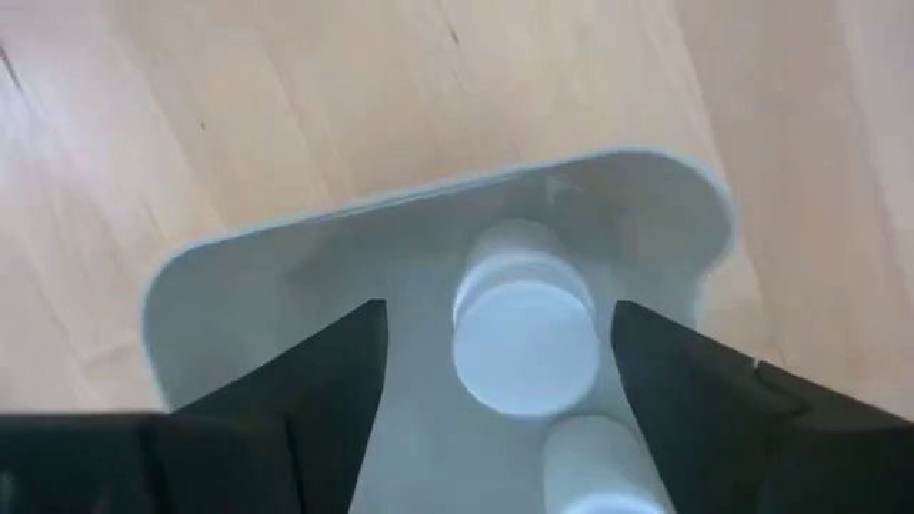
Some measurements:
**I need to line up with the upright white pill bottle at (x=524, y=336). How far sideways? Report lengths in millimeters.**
Right 5 mm

